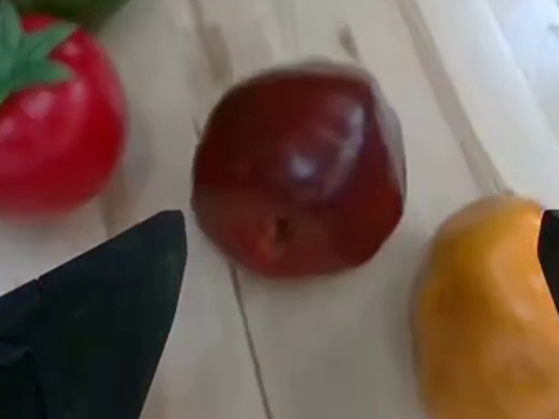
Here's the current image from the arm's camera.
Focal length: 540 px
Someone directly in front of the camera, looking back at it, wants to face the tomato at (12, 112). Should they turn left or right?
Right
If someone at the camera is told to take the rightmost of the two, which do they pick, the maroon apple or the tomato at (12, 112)?
The maroon apple
